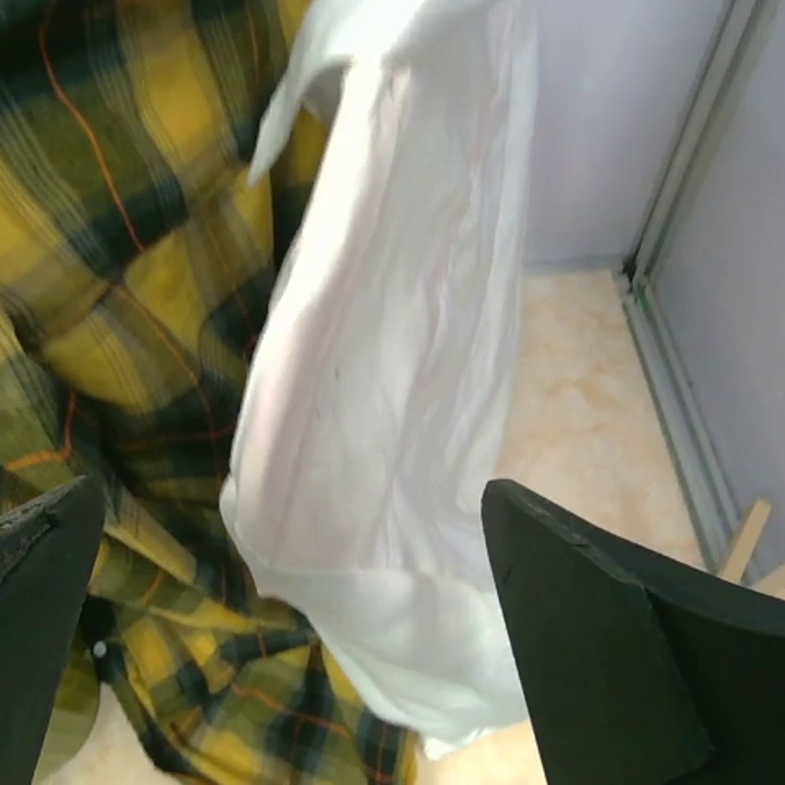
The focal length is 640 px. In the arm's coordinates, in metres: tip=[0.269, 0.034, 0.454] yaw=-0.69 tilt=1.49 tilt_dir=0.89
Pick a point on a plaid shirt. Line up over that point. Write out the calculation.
Plaid shirt: pixel (35, 249)
Going straight down, the gripper lands at: (308, 529)
Error right in the picture ≈ -0.106 m
Error up in the picture ≈ 0.121 m
Picture right, in the arm's axes = (cos(yaw), sin(yaw)) = (cos(-0.69), sin(-0.69)) = (0.771, -0.637)
Picture up, in the arm's axes = (-sin(yaw), cos(yaw)) = (0.637, 0.771)
Move = error right * picture right + error up * picture up = -0.106 * (0.771, -0.637) + 0.121 * (0.637, 0.771) = (-0.005, 0.161) m
Target = tip + move = (0.269, 0.034) + (-0.005, 0.161) = (0.264, 0.195) m
Length of the move = sqrt((-0.005)^2 + 0.161^2) = 0.161 m
Lined up before the move (within 0.02 m)? 0.161 >= 0.02, so no
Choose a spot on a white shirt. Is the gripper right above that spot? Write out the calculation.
White shirt: pixel (376, 409)
Going straight down, the gripper lands at: (308, 529)
Error right in the picture ≈ 0.021 m
Error up in the picture ≈ 0.044 m
Picture right, in the arm's axes = (cos(yaw), sin(yaw)) = (cos(-0.69), sin(-0.69)) = (0.771, -0.637)
Picture up, in the arm's axes = (-sin(yaw), cos(yaw)) = (0.637, 0.771)
Move = error right * picture right + error up * picture up = 0.021 * (0.771, -0.637) + 0.044 * (0.637, 0.771) = (0.044, 0.021) m
Target = tip + move = (0.269, 0.034) + (0.044, 0.021) = (0.313, 0.055) m
Length of the move = sqrt(0.044^2 + 0.021^2) = 0.049 m
Lined up (within 0.02 m)? 0.049 >= 0.02, so no
